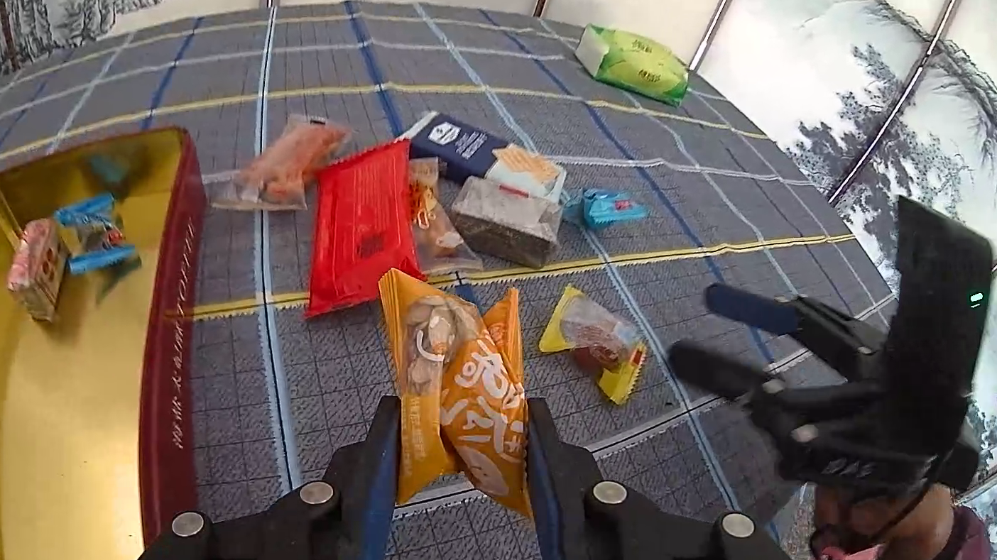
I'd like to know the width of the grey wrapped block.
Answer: 4.0 cm
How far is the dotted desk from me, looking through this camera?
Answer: not in the image
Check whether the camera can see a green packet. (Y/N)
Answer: Y
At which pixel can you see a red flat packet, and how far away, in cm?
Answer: (361, 236), 21.4 cm
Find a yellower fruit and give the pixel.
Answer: no yellower fruit visible
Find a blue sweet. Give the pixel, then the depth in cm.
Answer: (606, 208), 26.5 cm
